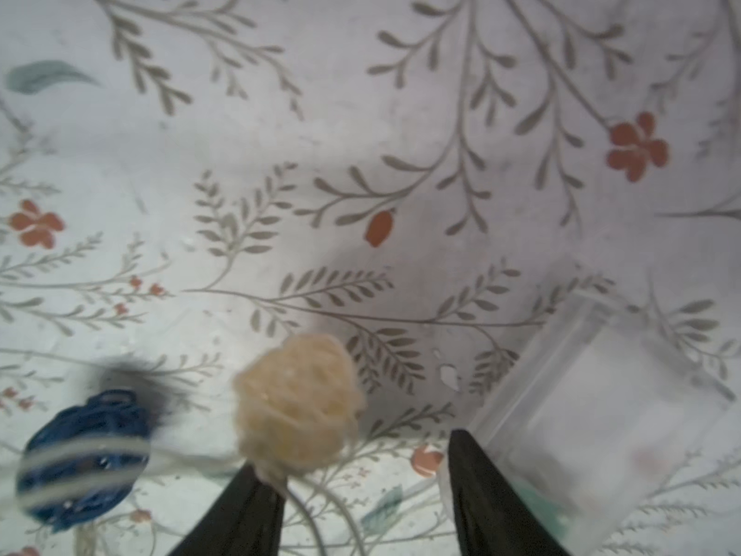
The side-to-side move that centers the gripper on the blue ball is 78 millimeters to the left.
In the gripper frame, the vertical correction needed to align with the blue ball is 10 millimeters up.
